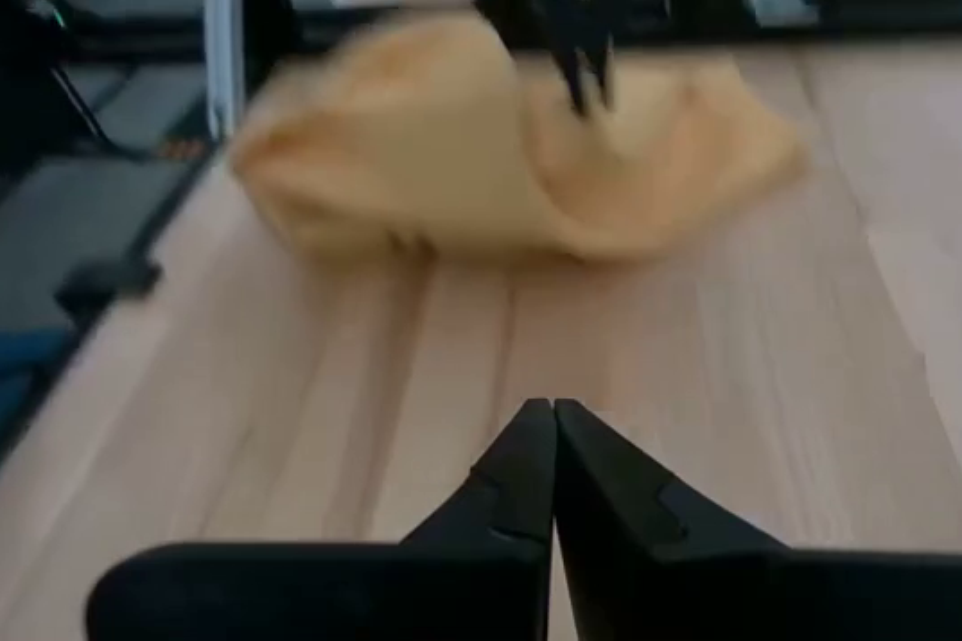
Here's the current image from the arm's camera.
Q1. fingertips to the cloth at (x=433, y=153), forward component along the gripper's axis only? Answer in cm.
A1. approximately 18.6 cm

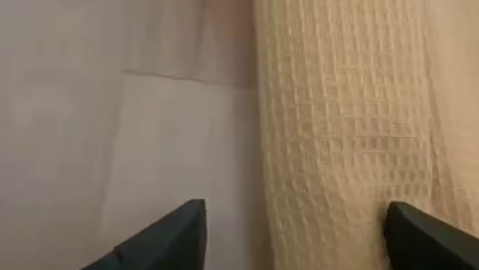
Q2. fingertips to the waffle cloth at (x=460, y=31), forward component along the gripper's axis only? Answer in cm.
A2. approximately 5.8 cm

